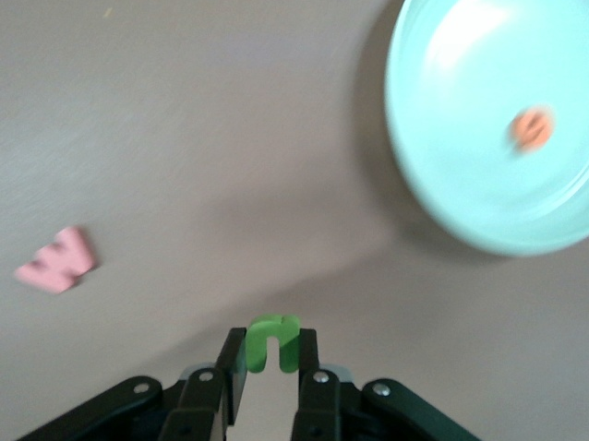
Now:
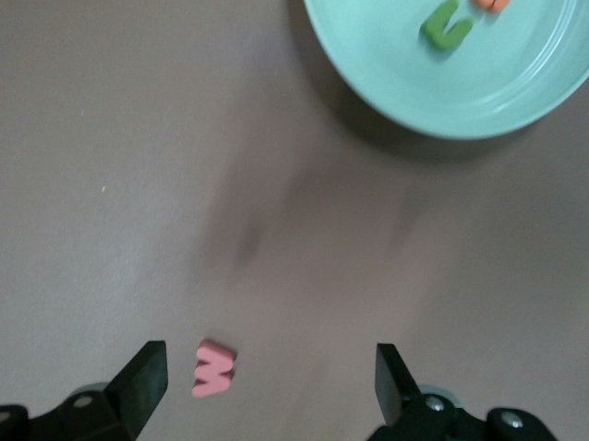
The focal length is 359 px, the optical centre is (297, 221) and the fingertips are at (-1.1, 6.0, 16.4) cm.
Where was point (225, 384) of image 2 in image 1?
[60, 287]
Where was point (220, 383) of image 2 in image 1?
[55, 282]
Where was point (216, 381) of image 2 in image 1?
[52, 276]
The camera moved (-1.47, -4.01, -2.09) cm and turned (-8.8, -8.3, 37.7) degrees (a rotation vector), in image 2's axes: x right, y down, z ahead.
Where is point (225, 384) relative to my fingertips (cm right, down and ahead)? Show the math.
Match in image 1: (60, 287)
Lens distortion: small
Without the rotation = (60, 287) rotated by (8.8, 8.3, -37.7) degrees = (195, 333)
Parallax in y = 333 − 384 = -51 px
Pixels from centre = 333 − 221 = 112 px
Depth = (focal length × move down − pixels from centre × move ahead) / parallax = (359 × (-4.01) − 112 × (-2.09)) / (-51) = (-1439.59 − (-234.08)) / (-51) = -1205.51 / (-51) = 23.6 cm
Right of the camera = (x − centre x) × depth / focal length = (225 − 297) × 23.6 / 359 = -4.7 cm
Down from the camera = (y − centre y) × depth / focal length = (384 − 221) × 23.6 / 359 = 10.7 cm
From the fingertips = (right, down, depth) − fingertips = (-4.7, 10.7, 23.6) − (-1.1, 6.0, 16.4) = (-3.6, 4.7, 7.2) cm
Between the fingers? no
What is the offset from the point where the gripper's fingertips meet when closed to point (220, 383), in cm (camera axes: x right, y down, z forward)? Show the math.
Match in image 1: (55, 282)
Lens distortion: small
Without the rotation = (55, 282) rotated by (8.8, 8.3, -37.7) degrees = (189, 332)
Parallax in y = 332 − 383 = -51 px
Pixels from centre = 332 − 221 = 111 px
Depth = (focal length × move down − pixels from centre × move ahead) / parallax = (359 × (-4.01) − 111 × (-2.09)) / (-51) = (-1439.59 − (-231.99)) / (-51) = -1207.6 / (-51) = 23.7 cm
Right of the camera ≈ -5.2 cm
Down from the camera ≈ 10.8 cm
From the fingertips = (right, down, depth) − fingertips = (-5.2, 10.8, 23.7) − (-1.1, 6.0, 16.4) = (-4.1, 4.8, 7.3) cm
Between the fingers? no
